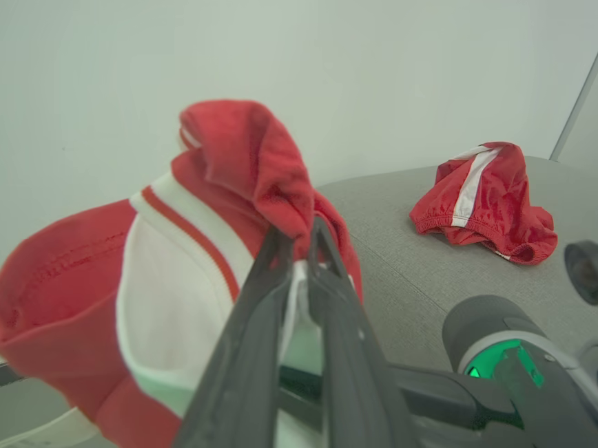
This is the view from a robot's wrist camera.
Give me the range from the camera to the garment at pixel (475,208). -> approximately 49.8 centimetres
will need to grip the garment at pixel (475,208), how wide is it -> approximately 17.8 centimetres
